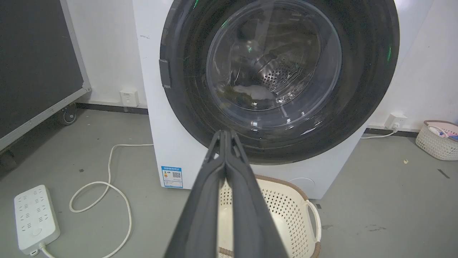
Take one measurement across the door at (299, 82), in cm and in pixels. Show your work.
Actual span ≈ 49.2 cm
Opposite edges: (161, 82), (390, 82)
Span in the image = 390 - 161 = 229 px
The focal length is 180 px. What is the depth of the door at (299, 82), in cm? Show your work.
Depth = focal length · actual span / span in the image = 180 · 49.2 / 229 = 38.7 cm
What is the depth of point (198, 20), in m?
0.345
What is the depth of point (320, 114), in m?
0.432
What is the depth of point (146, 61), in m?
0.404
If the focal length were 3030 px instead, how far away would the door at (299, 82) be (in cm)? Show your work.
Depth = focal length · actual span / span in the image = 3030 · 49.2 / 229 = 651.0 cm
